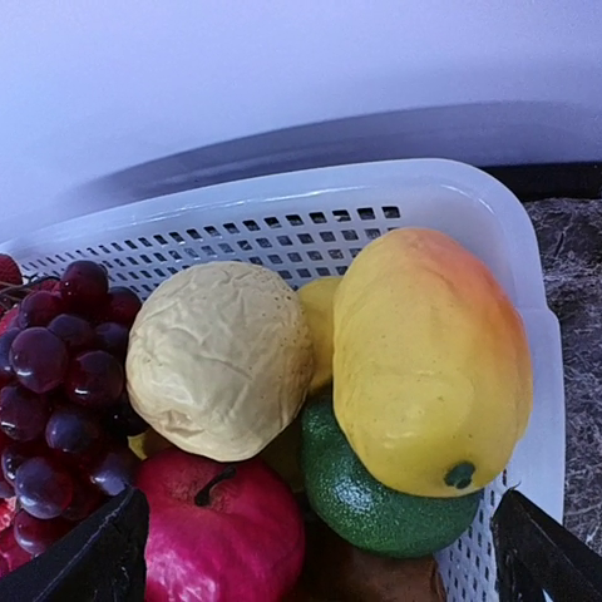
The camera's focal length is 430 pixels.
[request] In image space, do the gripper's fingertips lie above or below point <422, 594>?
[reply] above
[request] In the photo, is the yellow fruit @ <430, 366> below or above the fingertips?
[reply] above
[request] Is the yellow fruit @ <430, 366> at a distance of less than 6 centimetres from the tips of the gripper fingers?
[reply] yes
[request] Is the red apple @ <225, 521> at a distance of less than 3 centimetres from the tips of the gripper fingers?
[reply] no
